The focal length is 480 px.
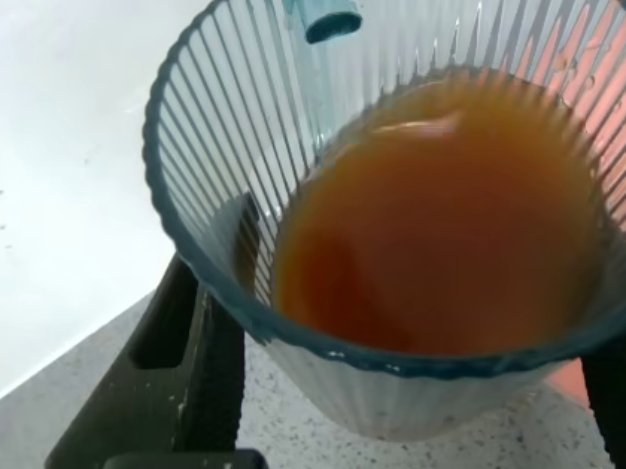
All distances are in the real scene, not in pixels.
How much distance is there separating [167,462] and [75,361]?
1.554 feet

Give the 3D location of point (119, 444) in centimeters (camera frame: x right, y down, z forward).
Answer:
(-2.6, 2.9, 6.9)

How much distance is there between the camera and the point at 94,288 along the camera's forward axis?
0.41 metres

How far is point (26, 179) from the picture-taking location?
290 mm

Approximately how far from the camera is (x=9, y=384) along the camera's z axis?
0.53 meters

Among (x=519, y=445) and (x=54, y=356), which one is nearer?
(x=519, y=445)

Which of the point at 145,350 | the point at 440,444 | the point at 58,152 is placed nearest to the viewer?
the point at 145,350

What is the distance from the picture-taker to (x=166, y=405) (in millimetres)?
73

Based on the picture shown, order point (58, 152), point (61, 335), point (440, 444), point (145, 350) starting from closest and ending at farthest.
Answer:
1. point (145, 350)
2. point (440, 444)
3. point (58, 152)
4. point (61, 335)

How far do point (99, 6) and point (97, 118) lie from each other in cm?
6.6

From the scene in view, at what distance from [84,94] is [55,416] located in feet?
1.16

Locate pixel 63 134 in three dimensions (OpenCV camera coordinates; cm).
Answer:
(-13.2, -5.3, 26.9)

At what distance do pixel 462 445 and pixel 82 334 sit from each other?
14.67 inches

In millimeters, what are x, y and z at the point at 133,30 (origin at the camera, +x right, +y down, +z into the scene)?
(-81, -94, 228)

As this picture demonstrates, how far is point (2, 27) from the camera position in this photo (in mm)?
215

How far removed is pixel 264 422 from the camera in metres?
0.32

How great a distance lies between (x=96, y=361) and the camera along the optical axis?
458 millimetres

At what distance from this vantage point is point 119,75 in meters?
0.25

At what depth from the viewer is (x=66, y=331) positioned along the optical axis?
462 mm

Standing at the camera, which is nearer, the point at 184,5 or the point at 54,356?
the point at 184,5

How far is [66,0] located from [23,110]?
6.7 centimetres

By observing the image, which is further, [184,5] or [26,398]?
[26,398]

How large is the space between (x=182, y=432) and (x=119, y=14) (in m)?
0.21
